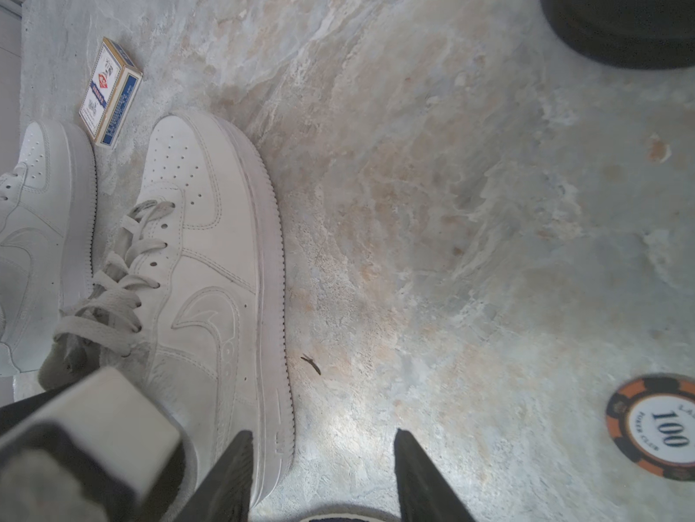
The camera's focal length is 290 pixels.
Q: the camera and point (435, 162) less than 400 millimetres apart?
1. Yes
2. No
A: 1
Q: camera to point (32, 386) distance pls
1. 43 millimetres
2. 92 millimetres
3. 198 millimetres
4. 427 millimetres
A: 4
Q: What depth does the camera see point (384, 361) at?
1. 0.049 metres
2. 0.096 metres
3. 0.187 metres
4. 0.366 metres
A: 3
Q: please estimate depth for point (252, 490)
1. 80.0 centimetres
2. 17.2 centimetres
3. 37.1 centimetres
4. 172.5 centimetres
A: 2
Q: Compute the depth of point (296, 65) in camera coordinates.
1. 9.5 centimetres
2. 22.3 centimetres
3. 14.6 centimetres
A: 2
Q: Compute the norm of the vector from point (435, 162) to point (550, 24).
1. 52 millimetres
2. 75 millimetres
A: 2
